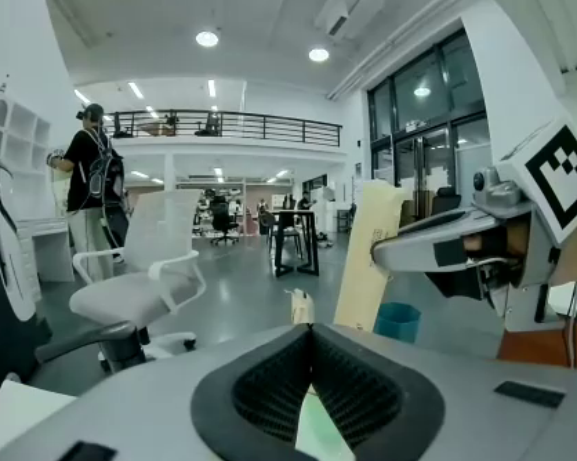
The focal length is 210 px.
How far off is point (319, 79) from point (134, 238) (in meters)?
6.894

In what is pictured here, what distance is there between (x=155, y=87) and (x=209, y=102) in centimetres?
188.5

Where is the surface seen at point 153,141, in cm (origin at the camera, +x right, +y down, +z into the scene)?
(-340.7, -219.4, 458.2)

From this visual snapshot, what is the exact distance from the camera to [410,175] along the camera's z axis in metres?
4.640

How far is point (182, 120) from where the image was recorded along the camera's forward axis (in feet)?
16.975

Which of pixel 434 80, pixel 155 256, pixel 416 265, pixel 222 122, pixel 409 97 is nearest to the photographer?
pixel 416 265

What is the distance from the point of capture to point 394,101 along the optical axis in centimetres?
467.1

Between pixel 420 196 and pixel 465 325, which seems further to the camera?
pixel 420 196

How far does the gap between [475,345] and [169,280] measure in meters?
1.739

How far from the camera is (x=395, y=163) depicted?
501.7 cm

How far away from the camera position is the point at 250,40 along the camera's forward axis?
435.6 centimetres

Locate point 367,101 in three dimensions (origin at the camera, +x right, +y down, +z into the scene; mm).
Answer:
(2360, -3961, 5458)

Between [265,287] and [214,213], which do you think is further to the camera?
[214,213]

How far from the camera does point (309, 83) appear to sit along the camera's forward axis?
18.988ft

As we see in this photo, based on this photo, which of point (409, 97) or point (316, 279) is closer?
point (316, 279)

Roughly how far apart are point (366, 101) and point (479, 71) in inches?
141.11

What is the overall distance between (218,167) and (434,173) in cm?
597.4

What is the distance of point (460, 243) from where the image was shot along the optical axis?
0.409 feet

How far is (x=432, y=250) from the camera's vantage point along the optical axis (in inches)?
5.50

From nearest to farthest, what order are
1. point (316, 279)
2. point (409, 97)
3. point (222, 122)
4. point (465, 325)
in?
point (465, 325)
point (316, 279)
point (409, 97)
point (222, 122)

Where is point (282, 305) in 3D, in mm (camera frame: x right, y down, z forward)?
(-59, 649, 1750)

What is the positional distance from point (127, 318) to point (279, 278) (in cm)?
192.2

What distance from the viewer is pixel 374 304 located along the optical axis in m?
0.183
